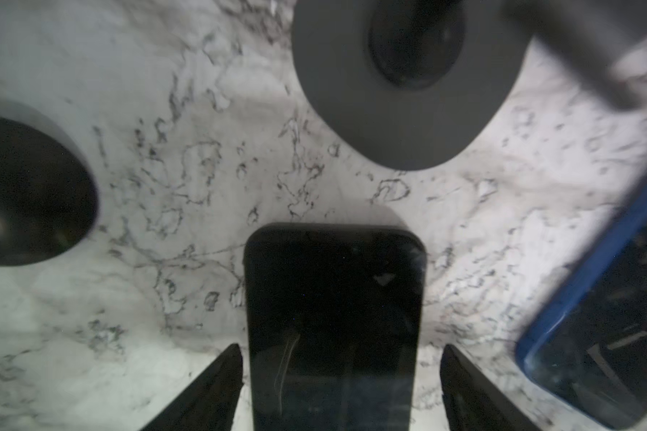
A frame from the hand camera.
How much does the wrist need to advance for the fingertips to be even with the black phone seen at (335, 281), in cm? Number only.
1.2
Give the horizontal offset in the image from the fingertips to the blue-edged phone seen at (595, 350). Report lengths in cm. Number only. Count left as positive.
-11.5
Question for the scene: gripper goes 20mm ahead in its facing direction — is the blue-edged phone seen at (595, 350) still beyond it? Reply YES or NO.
NO.
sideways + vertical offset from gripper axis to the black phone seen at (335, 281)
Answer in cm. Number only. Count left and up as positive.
0.1, 2.5
